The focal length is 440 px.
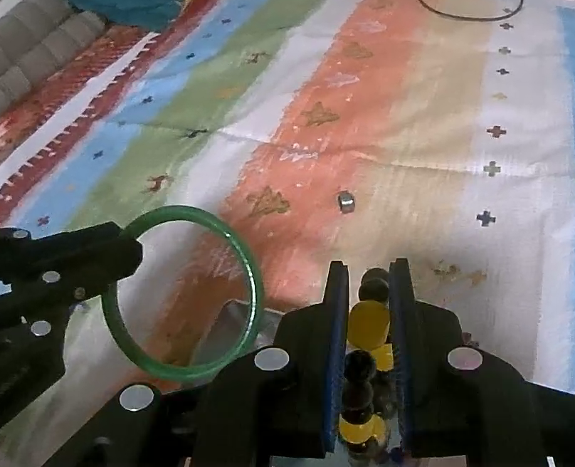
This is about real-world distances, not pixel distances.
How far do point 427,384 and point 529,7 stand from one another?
67.4 centimetres

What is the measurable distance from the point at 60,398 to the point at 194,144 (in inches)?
12.01

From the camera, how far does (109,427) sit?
6.6cm

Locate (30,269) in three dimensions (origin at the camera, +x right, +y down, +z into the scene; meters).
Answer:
(-0.100, 0.017, 0.148)

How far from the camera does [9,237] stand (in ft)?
0.521

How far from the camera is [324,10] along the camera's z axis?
0.625m

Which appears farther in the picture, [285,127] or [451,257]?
[285,127]

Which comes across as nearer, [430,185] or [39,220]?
[430,185]

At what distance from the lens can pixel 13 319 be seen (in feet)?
0.391

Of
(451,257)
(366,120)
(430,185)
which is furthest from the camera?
(366,120)

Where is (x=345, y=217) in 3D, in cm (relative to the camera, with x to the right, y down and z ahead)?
(5.0, -1.4, 37.4)

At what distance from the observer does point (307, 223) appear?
1.242ft

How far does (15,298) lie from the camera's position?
0.124m

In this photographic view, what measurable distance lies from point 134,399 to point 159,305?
0.291 metres

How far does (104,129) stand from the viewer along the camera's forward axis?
22.05 inches

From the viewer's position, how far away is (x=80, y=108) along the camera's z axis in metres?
0.614

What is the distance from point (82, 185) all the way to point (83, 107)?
0.199 meters

